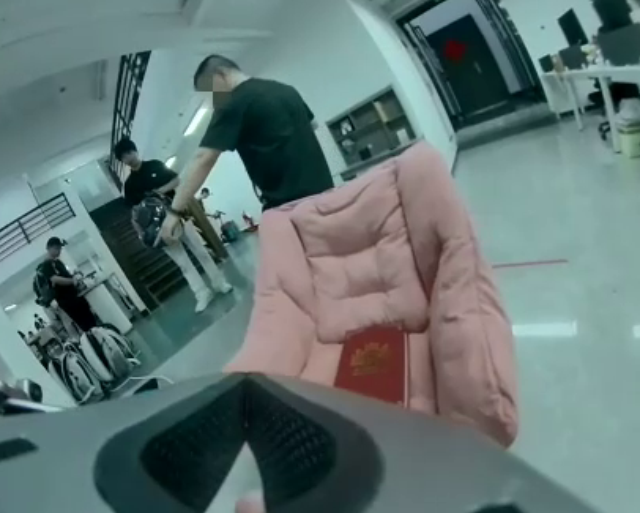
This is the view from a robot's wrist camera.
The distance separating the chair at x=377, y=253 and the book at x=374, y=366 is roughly 1.1 ft.
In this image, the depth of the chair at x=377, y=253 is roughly 2.4 ft.
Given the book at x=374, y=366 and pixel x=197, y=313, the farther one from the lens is pixel x=197, y=313.
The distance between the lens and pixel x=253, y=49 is 8.2 ft.
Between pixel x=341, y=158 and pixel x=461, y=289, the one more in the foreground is pixel x=461, y=289.
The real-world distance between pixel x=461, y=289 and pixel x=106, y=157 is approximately 22.3 ft.
